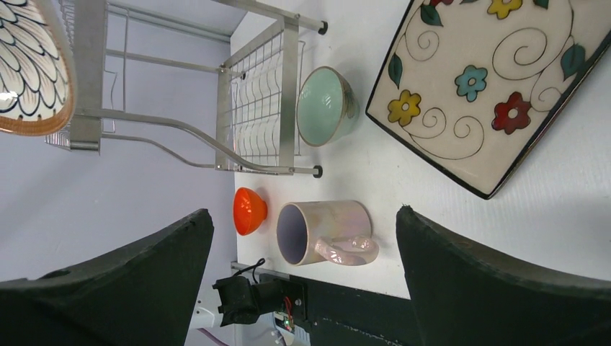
(1) How long is the lilac mug from one end to the other?
Solution: 14 cm
(2) Next, the distance between the dish rack near <266, 145> and the lilac mug near <323, 228>.
Solution: 39 cm
(3) Ranking the dish rack and the lilac mug by distance from the camera, which comes out farther?
Solution: the dish rack
(4) Give me the range from the camera to the orange bowl.
Solution: 75 cm
